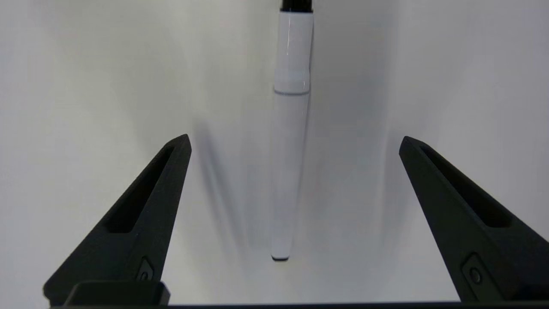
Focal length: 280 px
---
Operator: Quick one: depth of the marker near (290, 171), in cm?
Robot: 16.0
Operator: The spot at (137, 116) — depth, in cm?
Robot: 14.4
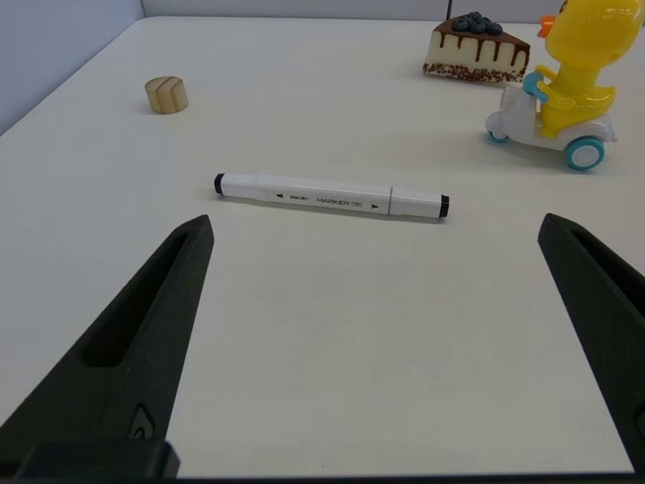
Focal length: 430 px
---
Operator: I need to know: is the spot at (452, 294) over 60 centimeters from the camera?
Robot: No
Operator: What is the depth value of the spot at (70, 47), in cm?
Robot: 47.1
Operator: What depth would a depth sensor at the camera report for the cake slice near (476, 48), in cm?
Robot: 39.8
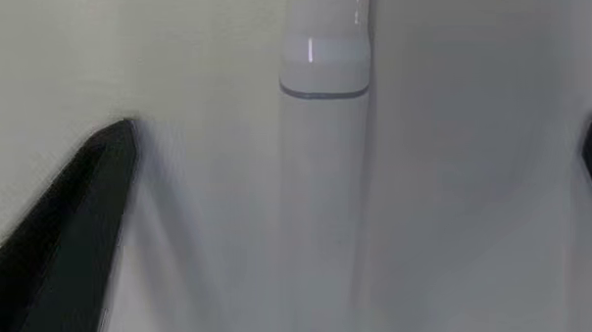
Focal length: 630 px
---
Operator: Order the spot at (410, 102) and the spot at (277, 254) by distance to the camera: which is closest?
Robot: spot at (410, 102)
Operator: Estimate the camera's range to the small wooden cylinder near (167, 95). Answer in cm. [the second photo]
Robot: 38.1
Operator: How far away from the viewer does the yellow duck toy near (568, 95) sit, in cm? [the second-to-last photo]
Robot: 28.6
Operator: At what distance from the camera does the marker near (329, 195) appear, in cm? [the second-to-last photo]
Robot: 28.1
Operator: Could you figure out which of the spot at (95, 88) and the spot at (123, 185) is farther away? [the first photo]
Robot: spot at (123, 185)
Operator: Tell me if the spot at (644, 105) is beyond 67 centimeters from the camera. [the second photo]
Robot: No
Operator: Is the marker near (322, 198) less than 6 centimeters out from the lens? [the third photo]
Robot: No
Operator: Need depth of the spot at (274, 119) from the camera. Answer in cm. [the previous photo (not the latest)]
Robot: 38.3
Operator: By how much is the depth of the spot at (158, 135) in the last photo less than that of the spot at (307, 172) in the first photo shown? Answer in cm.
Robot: 3.2
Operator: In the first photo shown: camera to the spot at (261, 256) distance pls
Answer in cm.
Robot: 20.9
